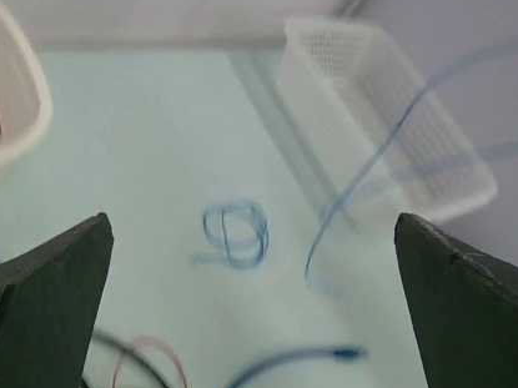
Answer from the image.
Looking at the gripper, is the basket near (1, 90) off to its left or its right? left
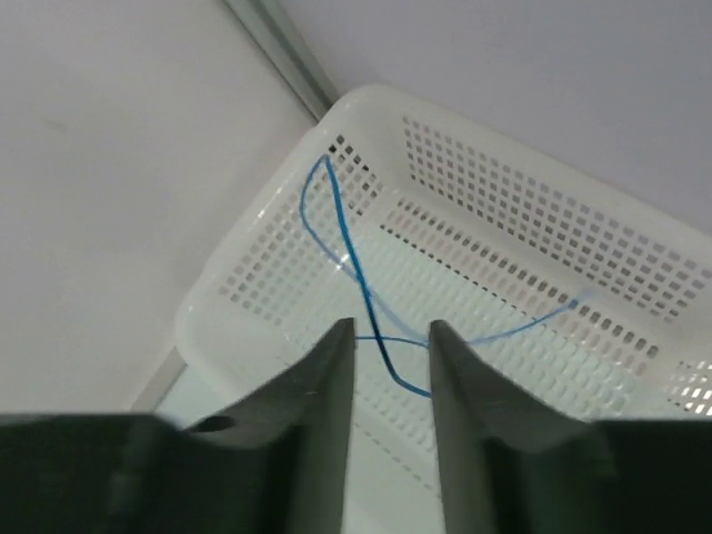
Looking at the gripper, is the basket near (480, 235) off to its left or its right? right
